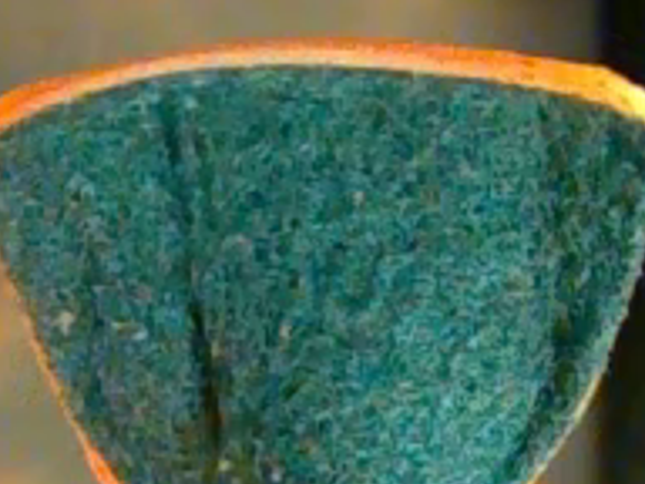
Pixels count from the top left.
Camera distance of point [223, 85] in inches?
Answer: 3.5in.
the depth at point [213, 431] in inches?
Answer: 3.5in.
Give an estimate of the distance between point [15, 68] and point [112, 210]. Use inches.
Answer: 4.7in.
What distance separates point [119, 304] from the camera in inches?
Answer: 3.6in.
